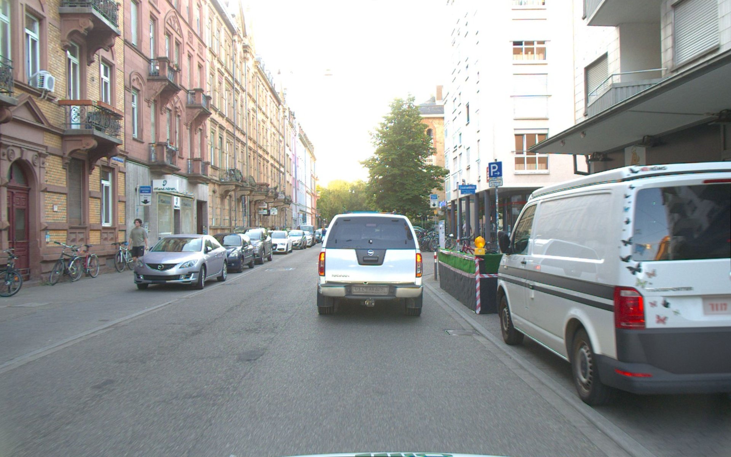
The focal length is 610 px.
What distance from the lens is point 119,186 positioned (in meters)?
23.3

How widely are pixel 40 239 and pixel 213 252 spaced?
15.8ft

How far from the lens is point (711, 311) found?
183 inches

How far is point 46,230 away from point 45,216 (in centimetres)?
37

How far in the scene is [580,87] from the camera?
1882 centimetres

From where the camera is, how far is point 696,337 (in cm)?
462

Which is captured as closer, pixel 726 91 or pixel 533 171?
pixel 726 91

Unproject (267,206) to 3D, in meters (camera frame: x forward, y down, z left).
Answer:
(56.08, -1.59, 9.48)

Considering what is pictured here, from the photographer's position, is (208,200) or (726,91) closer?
(726,91)

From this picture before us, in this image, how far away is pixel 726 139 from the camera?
40.0ft

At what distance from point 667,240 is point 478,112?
3279 cm

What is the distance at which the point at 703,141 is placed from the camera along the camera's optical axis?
12.9 metres

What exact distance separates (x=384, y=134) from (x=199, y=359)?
47.5m

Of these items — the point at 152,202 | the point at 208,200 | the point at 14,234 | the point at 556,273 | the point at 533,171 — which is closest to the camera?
the point at 556,273

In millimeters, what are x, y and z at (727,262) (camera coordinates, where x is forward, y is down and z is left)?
(4663, 270, -2696)

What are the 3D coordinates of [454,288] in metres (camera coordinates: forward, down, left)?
(14.42, 1.42, -1.95)

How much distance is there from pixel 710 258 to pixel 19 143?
16965mm

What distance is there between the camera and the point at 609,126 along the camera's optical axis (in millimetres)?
14193

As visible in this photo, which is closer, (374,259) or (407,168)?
(374,259)

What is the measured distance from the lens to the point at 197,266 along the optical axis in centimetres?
1655

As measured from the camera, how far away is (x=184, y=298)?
47.9 feet

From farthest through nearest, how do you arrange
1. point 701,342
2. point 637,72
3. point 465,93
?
point 465,93 > point 637,72 > point 701,342

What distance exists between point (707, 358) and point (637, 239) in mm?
977
